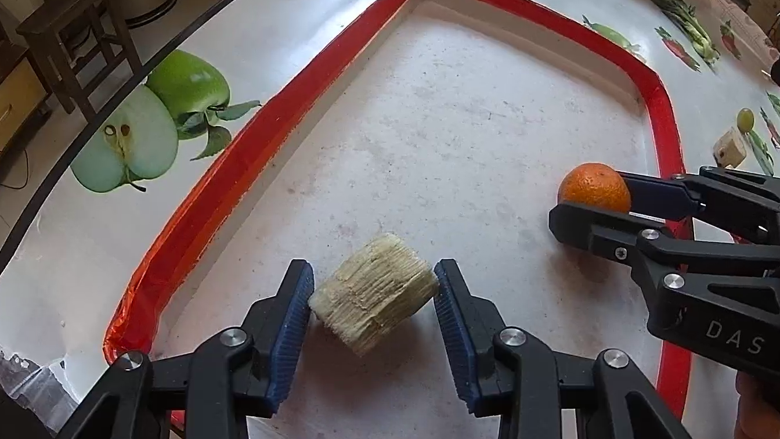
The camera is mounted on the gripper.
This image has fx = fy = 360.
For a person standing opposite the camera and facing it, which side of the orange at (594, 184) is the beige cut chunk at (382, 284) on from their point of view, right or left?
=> Right.
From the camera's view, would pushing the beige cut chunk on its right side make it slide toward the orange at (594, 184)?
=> No.
